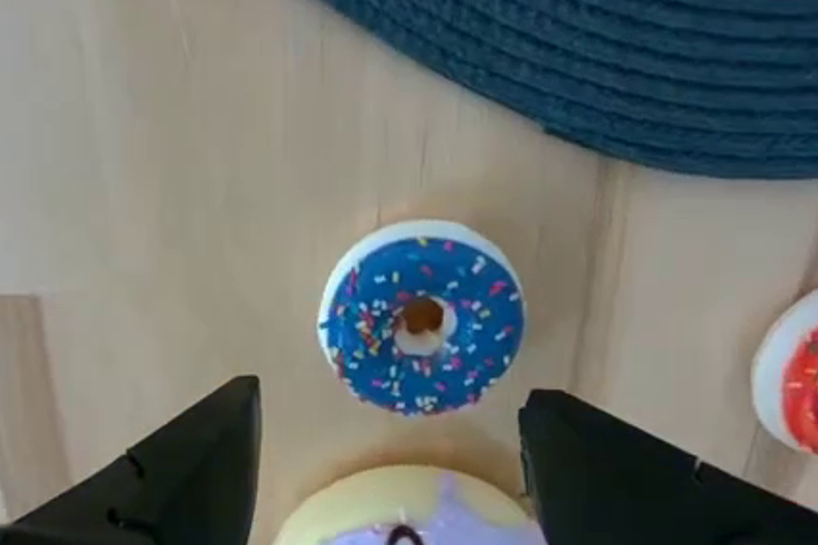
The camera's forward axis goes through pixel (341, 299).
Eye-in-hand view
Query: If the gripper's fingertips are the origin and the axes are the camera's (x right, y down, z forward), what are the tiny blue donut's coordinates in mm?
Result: (9, -19, 39)
